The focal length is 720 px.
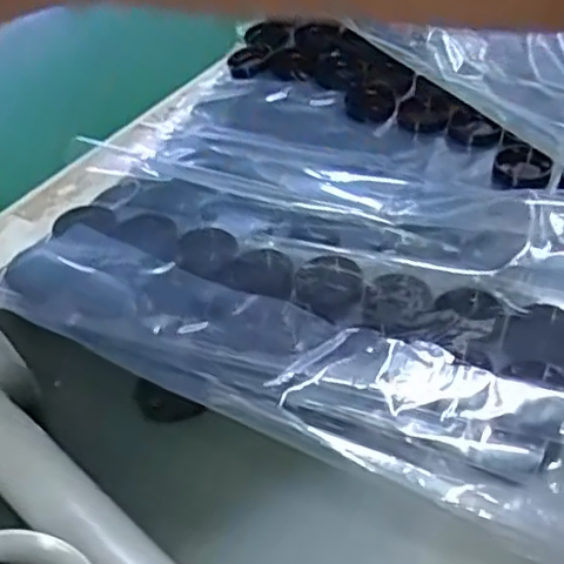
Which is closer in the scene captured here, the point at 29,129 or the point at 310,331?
the point at 310,331

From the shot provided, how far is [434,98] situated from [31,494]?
300 millimetres

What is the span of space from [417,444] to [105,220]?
189mm

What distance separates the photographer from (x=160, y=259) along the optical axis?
1.114 ft

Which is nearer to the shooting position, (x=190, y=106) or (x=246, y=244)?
(x=246, y=244)

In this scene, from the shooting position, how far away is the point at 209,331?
307 mm

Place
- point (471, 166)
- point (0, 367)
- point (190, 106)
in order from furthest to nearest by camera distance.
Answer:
point (190, 106) → point (471, 166) → point (0, 367)

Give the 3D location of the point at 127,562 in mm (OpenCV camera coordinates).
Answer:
(-48, 88, 223)

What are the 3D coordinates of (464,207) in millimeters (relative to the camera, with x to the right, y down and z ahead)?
(90, -36, 353)

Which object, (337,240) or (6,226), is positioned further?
(6,226)

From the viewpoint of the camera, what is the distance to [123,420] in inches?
12.07

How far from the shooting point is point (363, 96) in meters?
0.43

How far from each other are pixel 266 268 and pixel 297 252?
0.055 ft

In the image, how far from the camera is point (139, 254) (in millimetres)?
343

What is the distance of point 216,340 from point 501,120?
0.662ft

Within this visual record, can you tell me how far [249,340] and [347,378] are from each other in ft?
0.15

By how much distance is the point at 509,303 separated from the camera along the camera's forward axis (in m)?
0.30

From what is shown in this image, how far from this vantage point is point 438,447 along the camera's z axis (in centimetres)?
26.5

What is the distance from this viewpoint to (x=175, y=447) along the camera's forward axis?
293 millimetres

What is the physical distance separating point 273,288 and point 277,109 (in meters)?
0.15

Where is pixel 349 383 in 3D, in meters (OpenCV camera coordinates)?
(0.027, 0.040, 0.280)

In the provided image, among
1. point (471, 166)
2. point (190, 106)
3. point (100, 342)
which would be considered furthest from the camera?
point (190, 106)

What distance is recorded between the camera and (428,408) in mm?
271
